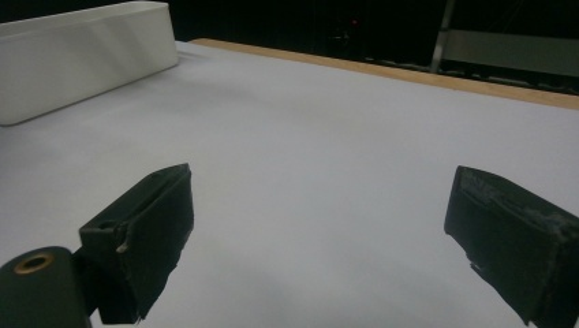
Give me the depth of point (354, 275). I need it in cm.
18.2 cm

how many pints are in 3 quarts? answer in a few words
6 pints

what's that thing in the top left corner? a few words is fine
a white rectangular bin

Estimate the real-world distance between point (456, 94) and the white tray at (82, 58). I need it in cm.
48.2 cm

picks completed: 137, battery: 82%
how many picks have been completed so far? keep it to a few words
137 picks

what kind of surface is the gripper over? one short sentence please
it's over a flat, plain white surface with a light wooden edge at the back.

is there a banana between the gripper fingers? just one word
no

